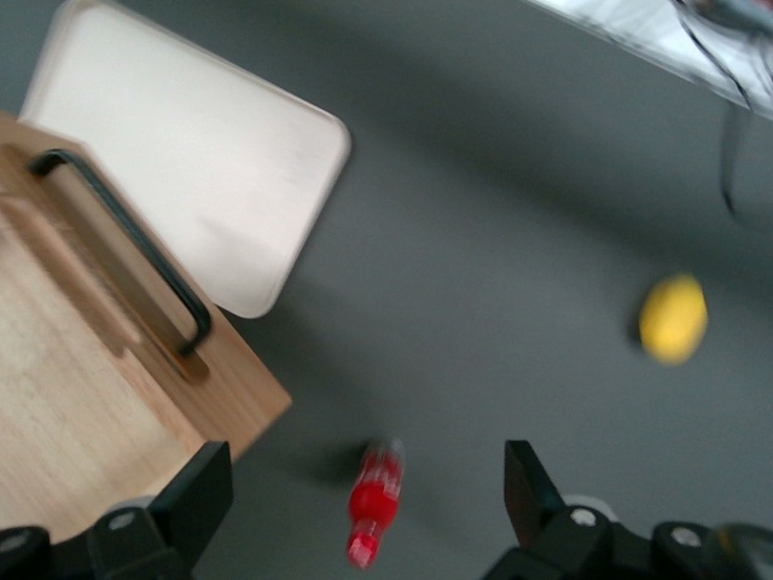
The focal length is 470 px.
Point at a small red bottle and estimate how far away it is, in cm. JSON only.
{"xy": [376, 500], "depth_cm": 46.0}
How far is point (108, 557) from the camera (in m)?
0.083
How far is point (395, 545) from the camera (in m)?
0.601
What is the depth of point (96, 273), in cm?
28.1
